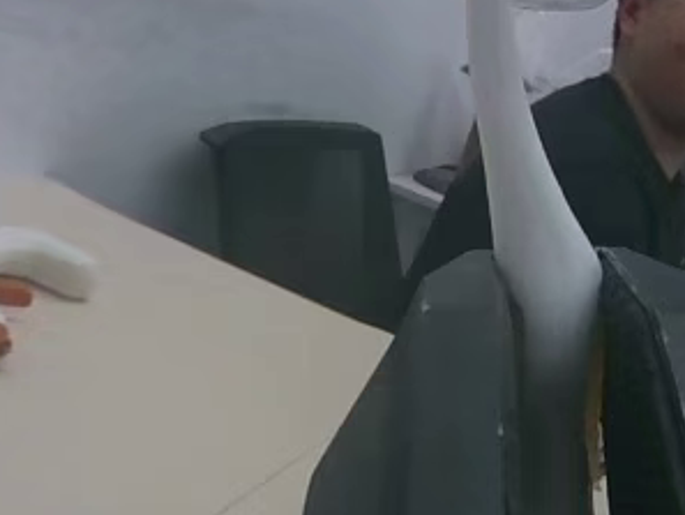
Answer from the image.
(1) For this image, is the camera closer to pixel (630, 308) or not, when compared with the seated person located at (670, 135)?
Solution: Yes.
(2) Camera distance of pixel (667, 490), in inches? Number only.
Solution: 2.4
(3) Which one's nearer, pixel (153, 250) or pixel (467, 312)?
Solution: pixel (467, 312)
(4) Please report the distance between the lens and pixel (612, 70). Answer in inches. Number only.
Solution: 35.2
(5) Report the depth value at pixel (111, 28). Answer in inches. Number only.
Solution: 39.9
(6) Please tell me the depth of pixel (58, 31) as seen from the camera. Answer in inches. Number only.
Solution: 38.1
(7) Work out how far pixel (467, 312) is from the seated person located at (670, 135). Answer in inches. Number only.
Solution: 34.2
